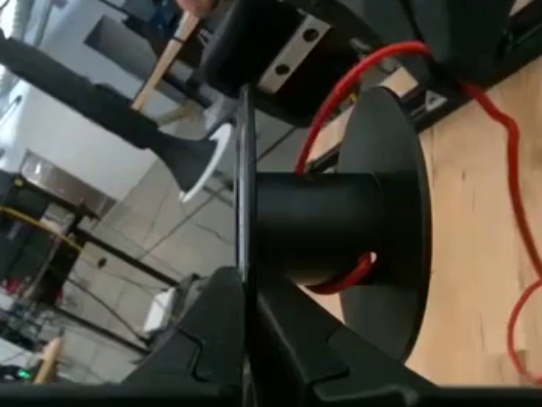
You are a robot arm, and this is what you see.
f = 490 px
shallower of the reel located at (359, 210) and the spot at pixel (17, 107):
the reel located at (359, 210)
sensor-to-spot at pixel (434, 299) distance:
0.5 m
lens-to-spot at pixel (170, 46) distance:
2.9 m
the spot at pixel (9, 102) observed depth:
4.4 m
the spot at pixel (25, 201) z-depth:
2.5 m
camera range to the spot at pixel (123, 312):
3.5 m
the spot at pixel (412, 375) to the spot at pixel (170, 46) straight line:
3.0 m
